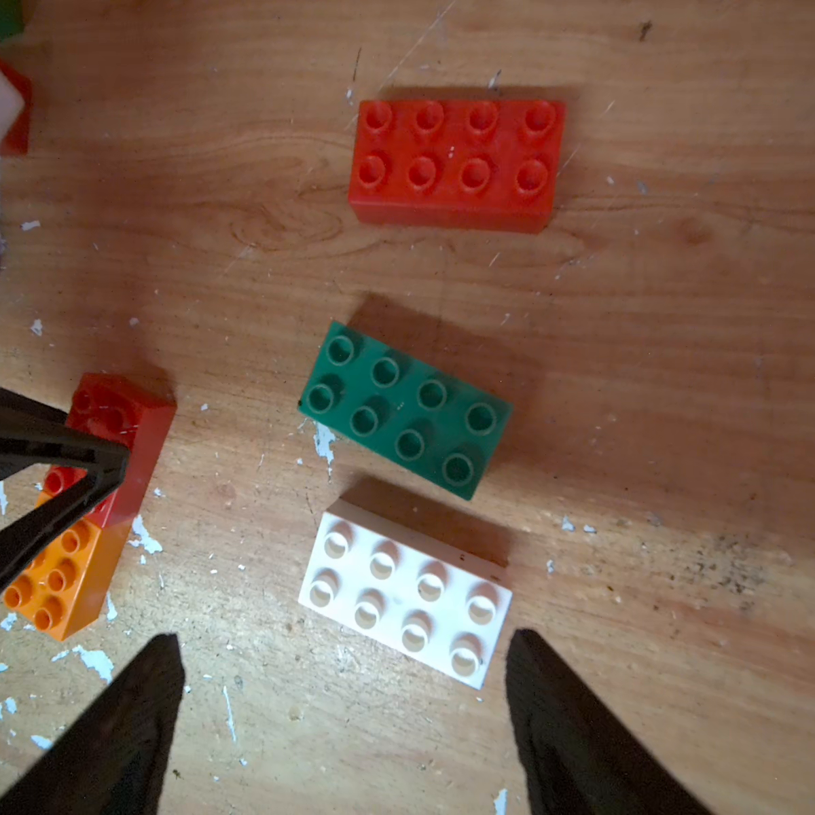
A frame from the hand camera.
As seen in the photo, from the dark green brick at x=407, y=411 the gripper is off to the left.
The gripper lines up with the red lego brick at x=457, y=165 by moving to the right.
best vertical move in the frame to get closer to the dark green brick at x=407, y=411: up
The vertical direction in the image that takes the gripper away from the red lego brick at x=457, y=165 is down.
